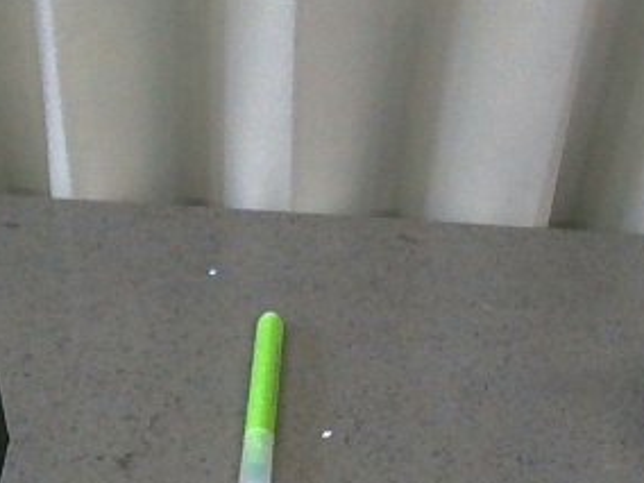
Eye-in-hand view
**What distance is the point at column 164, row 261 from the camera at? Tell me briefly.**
In camera coordinates, the point at column 164, row 261 has a depth of 0.608 metres.

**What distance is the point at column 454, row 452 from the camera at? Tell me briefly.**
In camera coordinates, the point at column 454, row 452 has a depth of 0.478 metres.

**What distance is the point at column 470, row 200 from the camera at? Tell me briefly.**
In camera coordinates, the point at column 470, row 200 has a depth of 0.679 metres.

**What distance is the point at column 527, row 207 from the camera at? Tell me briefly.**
In camera coordinates, the point at column 527, row 207 has a depth of 0.677 metres.

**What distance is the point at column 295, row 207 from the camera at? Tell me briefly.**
In camera coordinates, the point at column 295, row 207 has a depth of 0.669 metres.

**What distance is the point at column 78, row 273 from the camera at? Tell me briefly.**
In camera coordinates, the point at column 78, row 273 has a depth of 0.591 metres.

